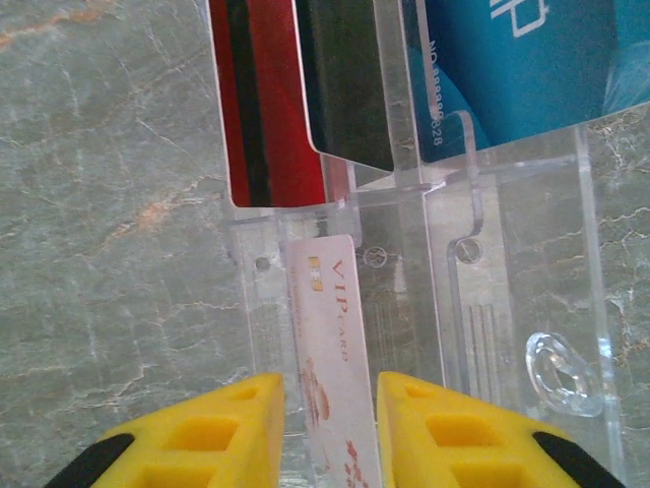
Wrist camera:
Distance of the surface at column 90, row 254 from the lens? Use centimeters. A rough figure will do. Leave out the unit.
19
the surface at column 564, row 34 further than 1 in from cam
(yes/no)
yes
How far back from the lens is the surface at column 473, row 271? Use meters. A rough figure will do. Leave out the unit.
0.18
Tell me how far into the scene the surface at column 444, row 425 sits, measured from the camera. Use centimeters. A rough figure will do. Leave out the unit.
7
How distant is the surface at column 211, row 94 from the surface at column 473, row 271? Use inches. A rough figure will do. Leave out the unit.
6
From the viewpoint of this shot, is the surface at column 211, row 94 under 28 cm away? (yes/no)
yes
